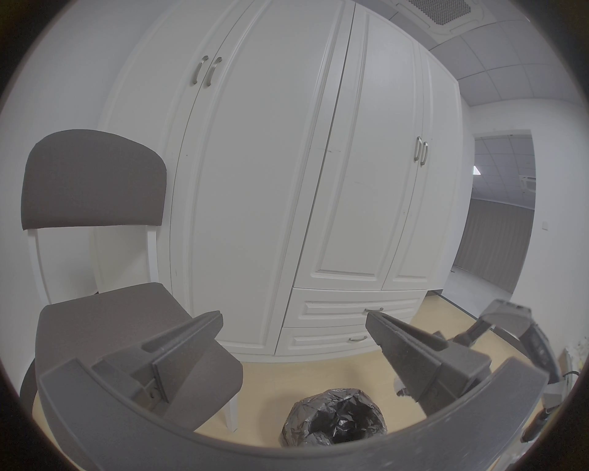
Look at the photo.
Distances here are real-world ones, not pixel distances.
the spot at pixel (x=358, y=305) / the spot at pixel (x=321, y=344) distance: 25.0 cm
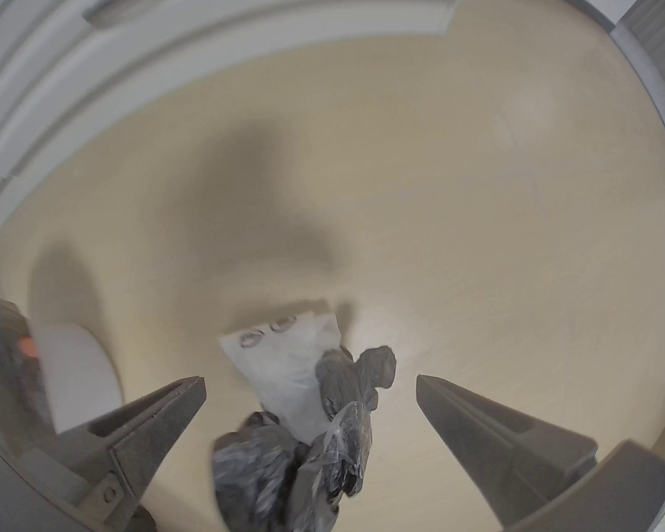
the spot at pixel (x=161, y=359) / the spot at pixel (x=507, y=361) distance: 40.1 cm
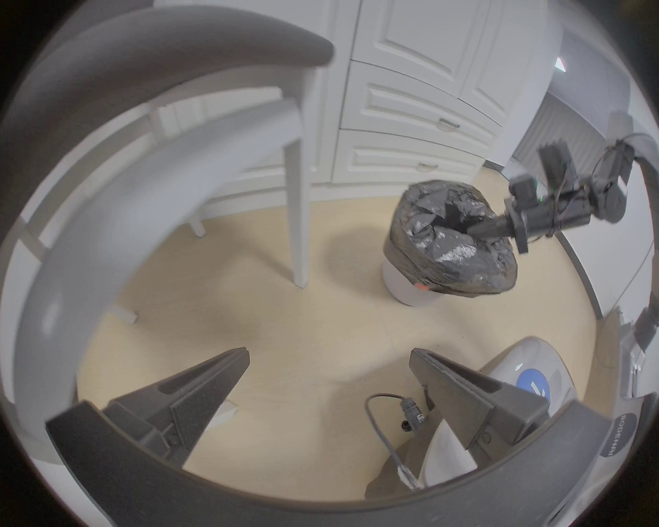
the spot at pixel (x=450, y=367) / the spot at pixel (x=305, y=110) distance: 21.5 cm
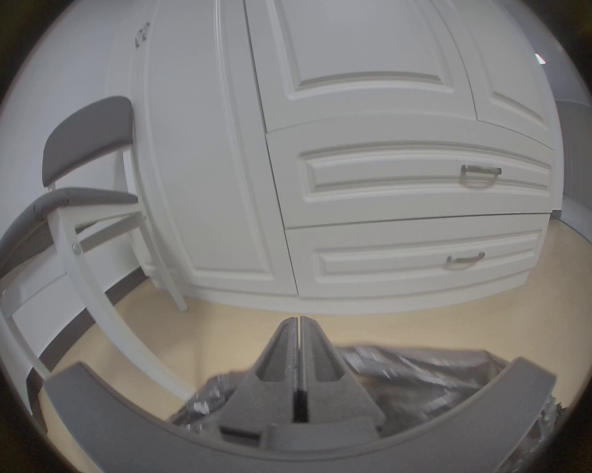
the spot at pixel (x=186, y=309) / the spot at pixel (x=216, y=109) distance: 63.6 cm
